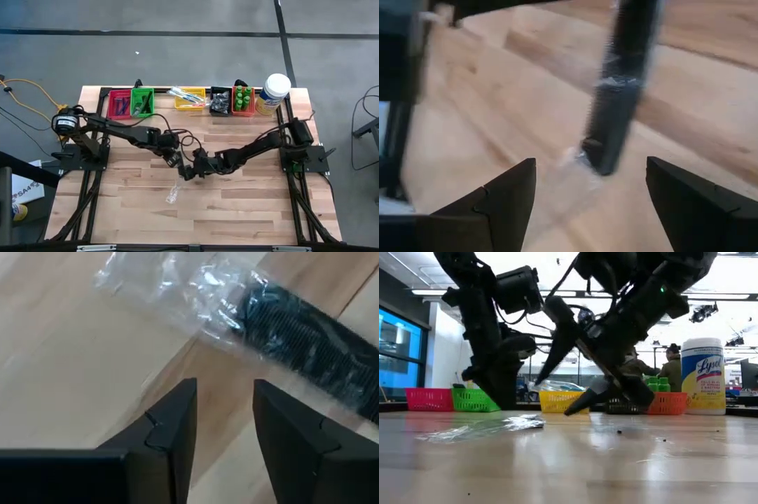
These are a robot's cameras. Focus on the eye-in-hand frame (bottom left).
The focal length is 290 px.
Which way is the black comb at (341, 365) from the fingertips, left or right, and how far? From here, 5.4 centimeters to the right.
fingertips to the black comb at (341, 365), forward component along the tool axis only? The black comb at (341, 365): 2.4 centimeters.
